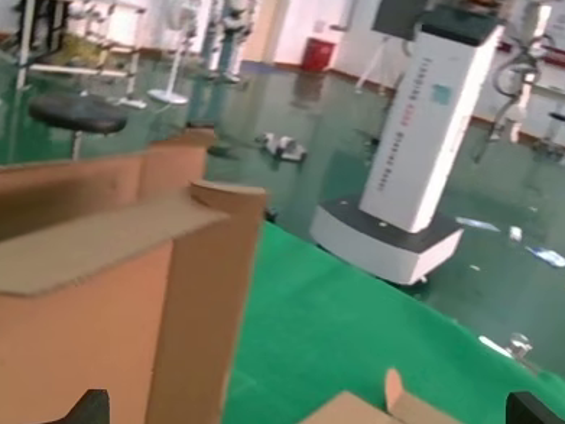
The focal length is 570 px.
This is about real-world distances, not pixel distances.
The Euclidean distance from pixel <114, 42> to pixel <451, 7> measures 10.5 feet.
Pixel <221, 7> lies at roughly 19.1 feet from the camera.
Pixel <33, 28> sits 12.9 feet from the camera.
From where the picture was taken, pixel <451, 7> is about 7.7 feet away.
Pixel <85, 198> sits 1.0 feet from the camera.
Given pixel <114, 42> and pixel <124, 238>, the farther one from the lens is pixel <114, 42>.
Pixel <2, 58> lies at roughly 14.0 feet from the camera.
